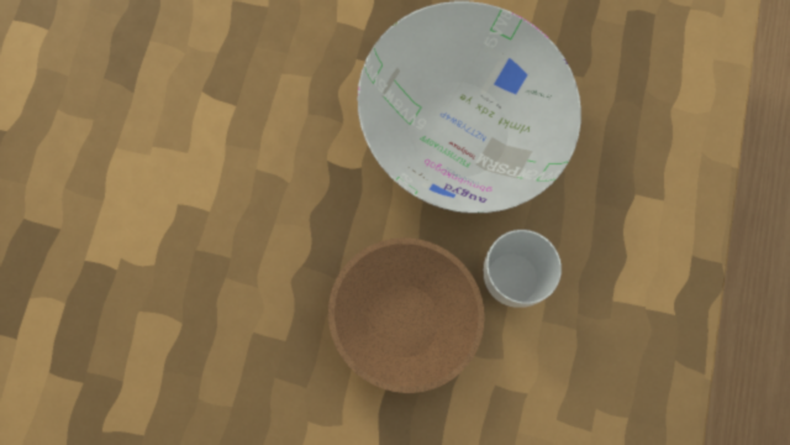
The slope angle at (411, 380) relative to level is 49 degrees.
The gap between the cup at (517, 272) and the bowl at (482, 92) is 1.7 cm.
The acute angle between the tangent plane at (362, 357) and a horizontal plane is 46 degrees.
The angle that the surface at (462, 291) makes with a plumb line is 41 degrees.
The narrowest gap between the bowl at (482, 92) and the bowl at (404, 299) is 2.7 cm.
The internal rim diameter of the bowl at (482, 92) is 16.3 cm.
